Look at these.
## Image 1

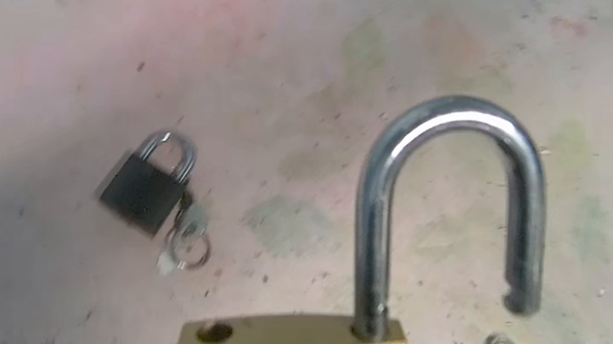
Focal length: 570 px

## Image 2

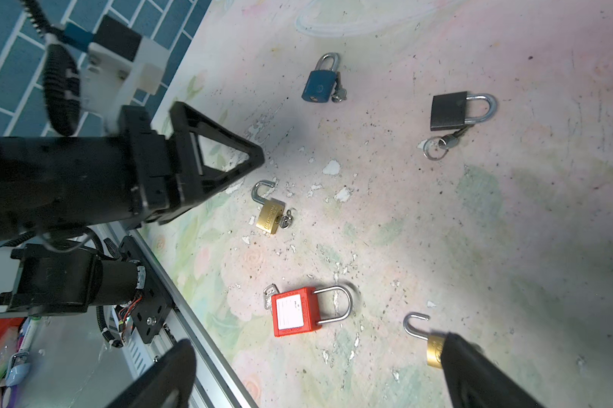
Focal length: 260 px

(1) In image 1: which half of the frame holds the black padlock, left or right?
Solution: left
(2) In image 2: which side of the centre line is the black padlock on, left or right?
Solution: right
